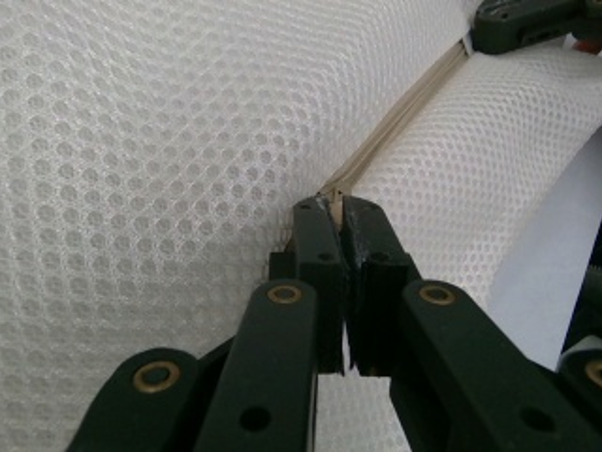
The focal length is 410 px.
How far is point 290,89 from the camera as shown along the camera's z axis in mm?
124

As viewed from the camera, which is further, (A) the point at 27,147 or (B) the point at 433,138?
(B) the point at 433,138

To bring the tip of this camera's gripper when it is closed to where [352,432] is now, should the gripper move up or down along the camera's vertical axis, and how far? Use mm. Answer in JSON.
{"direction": "down", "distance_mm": 59}

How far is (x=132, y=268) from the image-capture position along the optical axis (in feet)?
0.303

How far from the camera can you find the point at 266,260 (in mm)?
112

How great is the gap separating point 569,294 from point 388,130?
143 mm

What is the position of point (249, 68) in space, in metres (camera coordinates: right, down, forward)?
(-0.015, -0.046, 0.119)

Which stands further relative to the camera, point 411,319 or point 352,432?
point 352,432

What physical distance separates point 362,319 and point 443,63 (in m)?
0.150

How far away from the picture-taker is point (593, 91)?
0.189 m

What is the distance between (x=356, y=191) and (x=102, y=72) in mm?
82

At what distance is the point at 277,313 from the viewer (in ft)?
0.221

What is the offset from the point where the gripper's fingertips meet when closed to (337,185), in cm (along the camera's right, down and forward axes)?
(0.4, -1.5, 2.4)

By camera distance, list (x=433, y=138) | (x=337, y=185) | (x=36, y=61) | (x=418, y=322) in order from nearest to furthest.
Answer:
1. (x=418, y=322)
2. (x=36, y=61)
3. (x=337, y=185)
4. (x=433, y=138)

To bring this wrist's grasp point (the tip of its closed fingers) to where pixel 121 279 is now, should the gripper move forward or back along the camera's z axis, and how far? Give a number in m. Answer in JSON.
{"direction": "back", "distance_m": 0.021}

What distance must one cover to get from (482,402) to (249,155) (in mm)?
81

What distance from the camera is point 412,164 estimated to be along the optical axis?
147 mm

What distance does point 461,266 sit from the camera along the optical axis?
15.3 centimetres

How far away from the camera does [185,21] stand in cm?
11.1

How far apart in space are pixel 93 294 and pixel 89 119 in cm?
3.9

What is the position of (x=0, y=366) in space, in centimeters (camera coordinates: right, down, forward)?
(-5.9, 2.8, 7.9)

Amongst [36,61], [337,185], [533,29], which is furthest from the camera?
[533,29]

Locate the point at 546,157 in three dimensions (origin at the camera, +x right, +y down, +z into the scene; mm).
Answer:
(108, -30, 181)

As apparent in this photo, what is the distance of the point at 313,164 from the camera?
127mm

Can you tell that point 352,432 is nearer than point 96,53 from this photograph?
No

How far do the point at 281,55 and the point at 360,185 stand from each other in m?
0.049

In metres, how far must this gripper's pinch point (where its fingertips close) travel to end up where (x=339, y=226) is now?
0.005
